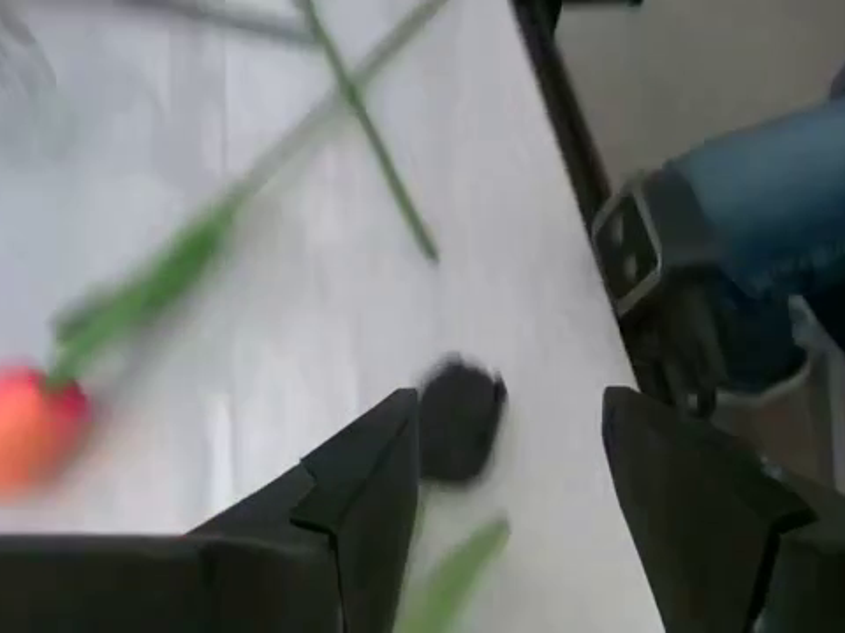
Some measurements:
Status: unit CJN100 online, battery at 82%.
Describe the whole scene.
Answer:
Black gripper jaws reach over a pale, streaky surface where green stems, a reddish-orange flower and a dark, blurry object can be seen. To the right, past the table's dark edge, there is blue fabric and a dark item with a light rectangular frame. The image is blurred.
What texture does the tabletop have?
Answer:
Pale with faint grey streaks
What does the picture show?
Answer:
A blurry close view of a pale tabletop with flower stems, a reddish-orange bloom and a dark object, framed by black gripper jaws.
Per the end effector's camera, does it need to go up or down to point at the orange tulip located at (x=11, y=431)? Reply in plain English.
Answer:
Down, in its own frame.
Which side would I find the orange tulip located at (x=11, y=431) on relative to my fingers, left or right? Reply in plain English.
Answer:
Pretty sure it's left.
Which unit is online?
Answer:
The unit online is CJN100.
